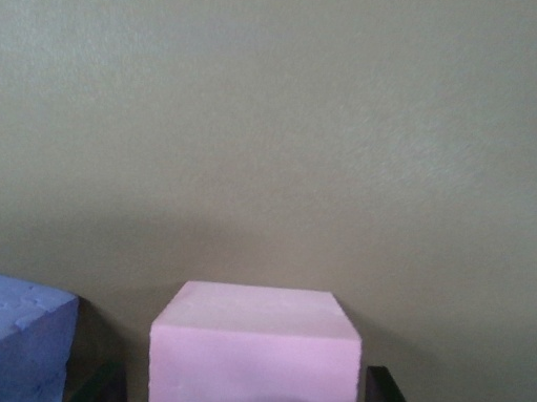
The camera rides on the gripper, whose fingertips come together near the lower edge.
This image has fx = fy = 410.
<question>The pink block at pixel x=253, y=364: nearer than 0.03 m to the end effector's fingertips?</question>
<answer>No.</answer>
